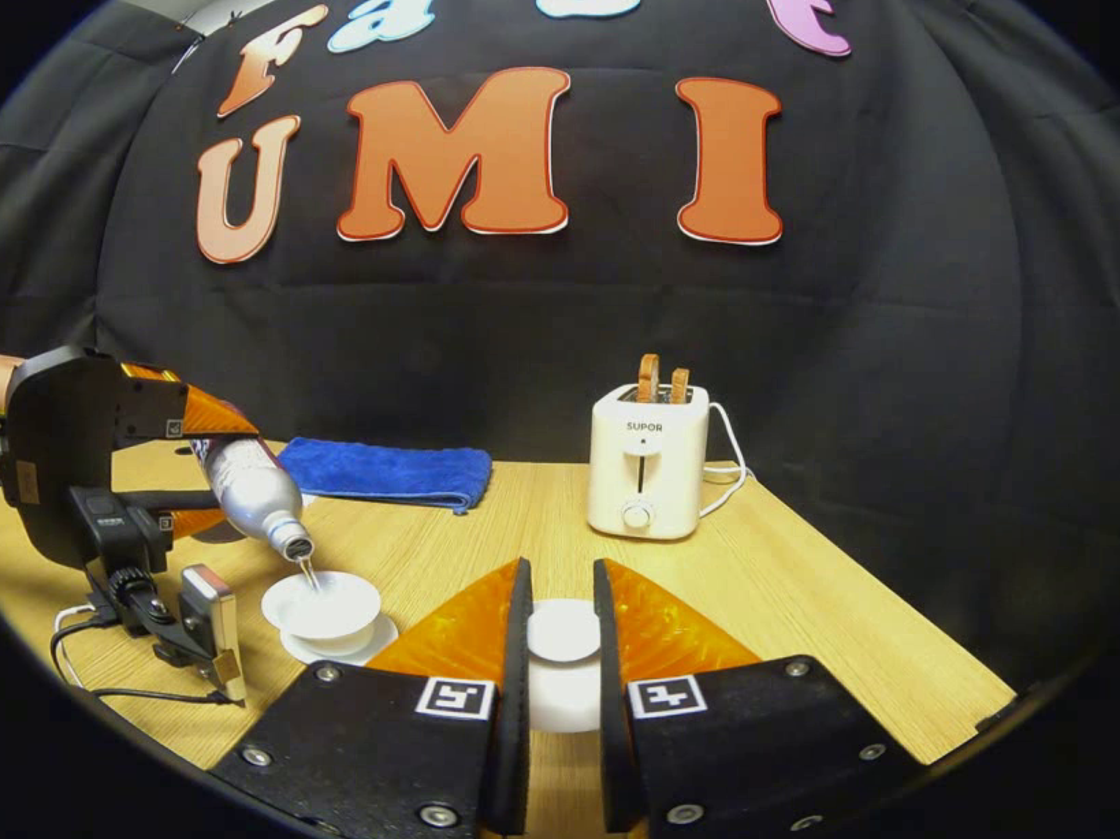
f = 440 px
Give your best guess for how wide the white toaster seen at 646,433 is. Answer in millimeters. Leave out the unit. 117
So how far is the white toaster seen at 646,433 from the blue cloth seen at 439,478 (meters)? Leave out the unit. 0.315
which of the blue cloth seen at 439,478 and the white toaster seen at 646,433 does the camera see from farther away blue cloth
